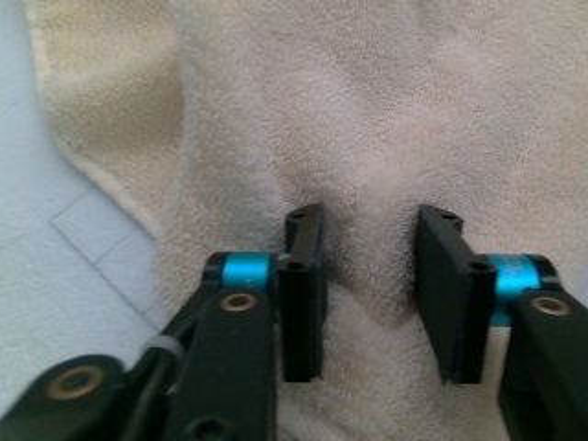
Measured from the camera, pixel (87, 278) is 0.12 meters away.
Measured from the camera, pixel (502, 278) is 0.07 meters away.
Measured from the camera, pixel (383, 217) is 0.10 meters away.
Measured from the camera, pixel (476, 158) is 0.11 meters away.
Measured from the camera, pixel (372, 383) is 0.08 meters away.
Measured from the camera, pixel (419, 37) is 0.14 meters away.
